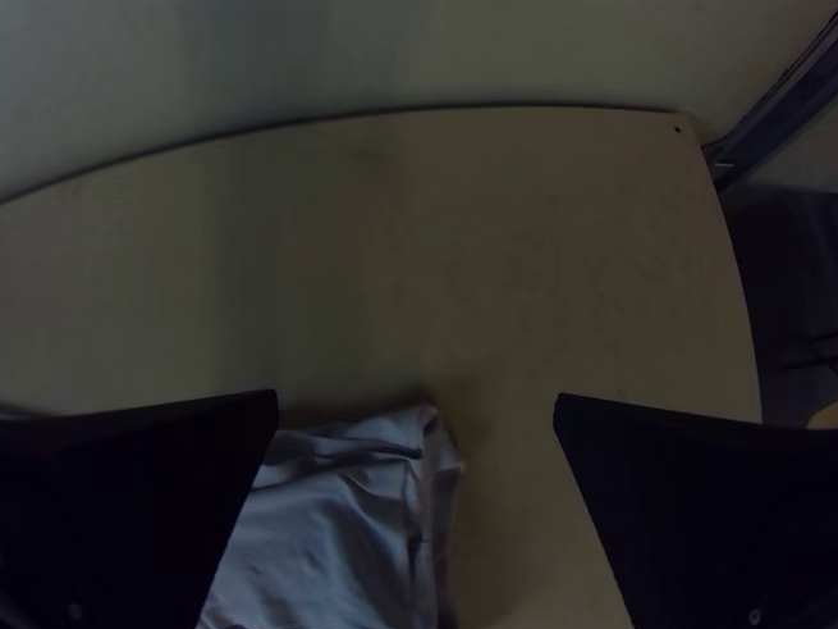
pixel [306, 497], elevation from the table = 1.5 in.
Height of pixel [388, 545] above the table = 1.4 in.
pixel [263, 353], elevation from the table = 0.0 in.
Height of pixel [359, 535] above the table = 1.5 in.
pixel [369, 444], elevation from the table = 0.8 in.
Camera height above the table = 11.6 in.
